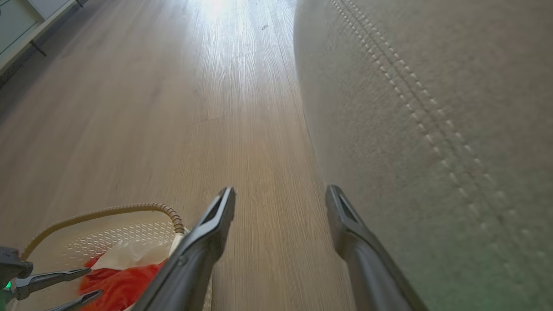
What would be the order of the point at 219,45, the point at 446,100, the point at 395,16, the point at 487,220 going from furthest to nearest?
the point at 219,45
the point at 395,16
the point at 446,100
the point at 487,220

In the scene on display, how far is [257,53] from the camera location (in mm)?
773

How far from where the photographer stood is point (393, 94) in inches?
5.06

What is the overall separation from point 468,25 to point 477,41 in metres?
0.01

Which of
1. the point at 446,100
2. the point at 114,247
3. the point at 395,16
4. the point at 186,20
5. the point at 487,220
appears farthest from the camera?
the point at 186,20

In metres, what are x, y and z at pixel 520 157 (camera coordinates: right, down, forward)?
(0.092, 0.001, 0.080)

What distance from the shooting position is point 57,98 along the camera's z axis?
0.93 m

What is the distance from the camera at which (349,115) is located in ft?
0.57

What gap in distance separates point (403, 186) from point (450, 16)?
9.1 cm

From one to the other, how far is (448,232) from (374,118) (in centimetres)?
7.6

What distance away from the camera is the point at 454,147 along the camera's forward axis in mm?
97

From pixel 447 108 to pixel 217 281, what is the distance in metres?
0.42

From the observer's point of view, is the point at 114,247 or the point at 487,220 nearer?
the point at 487,220

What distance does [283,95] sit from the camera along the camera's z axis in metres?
0.62

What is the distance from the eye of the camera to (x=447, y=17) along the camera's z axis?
0.11 meters

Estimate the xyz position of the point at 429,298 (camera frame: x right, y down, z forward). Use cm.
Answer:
(7.1, 6.6, 10.0)

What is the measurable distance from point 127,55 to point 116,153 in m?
0.61

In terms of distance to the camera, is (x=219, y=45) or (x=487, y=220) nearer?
(x=487, y=220)

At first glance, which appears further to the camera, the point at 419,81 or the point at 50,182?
the point at 50,182

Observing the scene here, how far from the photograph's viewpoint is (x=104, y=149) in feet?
2.20

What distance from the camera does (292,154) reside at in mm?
507

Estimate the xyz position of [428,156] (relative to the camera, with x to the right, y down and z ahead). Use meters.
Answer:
(0.073, 0.000, 0.106)

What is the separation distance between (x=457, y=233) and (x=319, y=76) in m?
0.19
